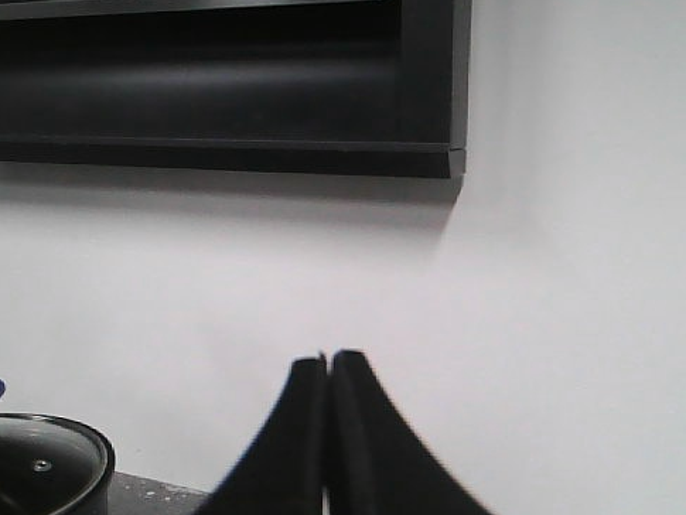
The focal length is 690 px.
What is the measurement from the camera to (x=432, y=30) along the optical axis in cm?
44.1

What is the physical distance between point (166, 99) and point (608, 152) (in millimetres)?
339

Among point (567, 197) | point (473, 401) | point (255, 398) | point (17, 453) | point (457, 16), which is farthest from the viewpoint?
point (255, 398)

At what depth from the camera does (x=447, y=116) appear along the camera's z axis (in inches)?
17.83

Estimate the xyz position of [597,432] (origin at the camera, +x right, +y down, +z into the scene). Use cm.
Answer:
(18.4, 12.6, 51.7)

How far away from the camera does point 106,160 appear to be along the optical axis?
0.56m

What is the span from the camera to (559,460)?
53.0 centimetres

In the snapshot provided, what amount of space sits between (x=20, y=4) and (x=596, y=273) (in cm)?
49.6

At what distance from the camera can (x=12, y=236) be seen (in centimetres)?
68.7

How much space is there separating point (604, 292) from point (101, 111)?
1.386 feet

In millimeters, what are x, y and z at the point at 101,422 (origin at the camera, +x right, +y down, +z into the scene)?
(-234, 159, 681)

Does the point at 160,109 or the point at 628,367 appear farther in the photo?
the point at 160,109

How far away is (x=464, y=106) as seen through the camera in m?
0.49

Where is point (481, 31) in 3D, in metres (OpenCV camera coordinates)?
(0.100, -0.163, 0.496)

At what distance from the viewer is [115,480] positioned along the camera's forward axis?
665 mm

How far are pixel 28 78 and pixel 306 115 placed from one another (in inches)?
10.53

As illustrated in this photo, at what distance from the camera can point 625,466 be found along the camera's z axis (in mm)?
514

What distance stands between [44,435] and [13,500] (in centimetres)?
7.7

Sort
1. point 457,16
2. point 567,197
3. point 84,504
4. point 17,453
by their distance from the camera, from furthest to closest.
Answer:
1. point 567,197
2. point 457,16
3. point 17,453
4. point 84,504

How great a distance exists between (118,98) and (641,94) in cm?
40.1

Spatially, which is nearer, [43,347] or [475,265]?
[475,265]

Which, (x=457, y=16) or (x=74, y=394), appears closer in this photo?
(x=457, y=16)

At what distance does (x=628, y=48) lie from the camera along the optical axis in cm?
46.4
